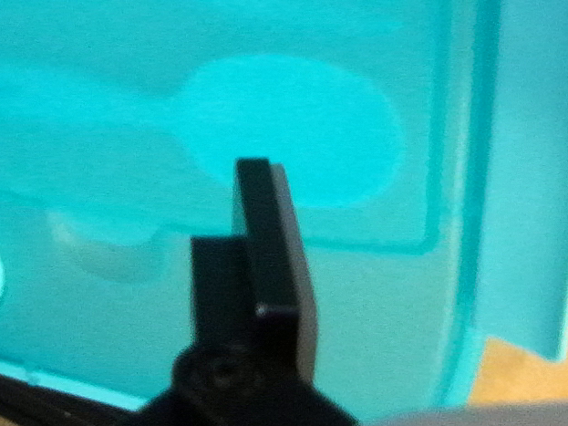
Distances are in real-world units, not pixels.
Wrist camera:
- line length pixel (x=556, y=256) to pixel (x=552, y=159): 2.0 cm
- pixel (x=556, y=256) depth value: 19.2 cm
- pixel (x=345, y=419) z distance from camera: 10.2 cm
